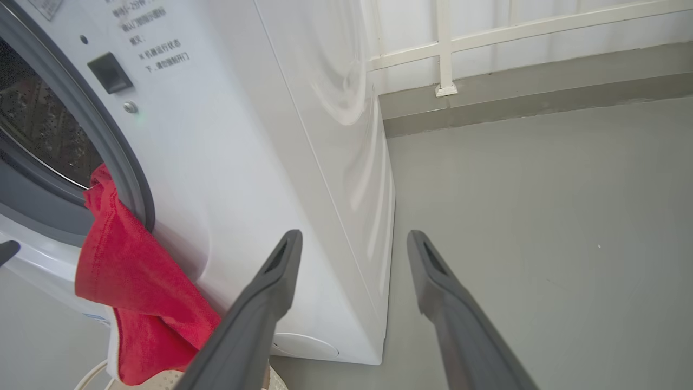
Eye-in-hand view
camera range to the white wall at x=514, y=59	97.5 cm.
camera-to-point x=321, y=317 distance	31.2 cm.
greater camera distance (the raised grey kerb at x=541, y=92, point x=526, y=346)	The raised grey kerb at x=541, y=92.
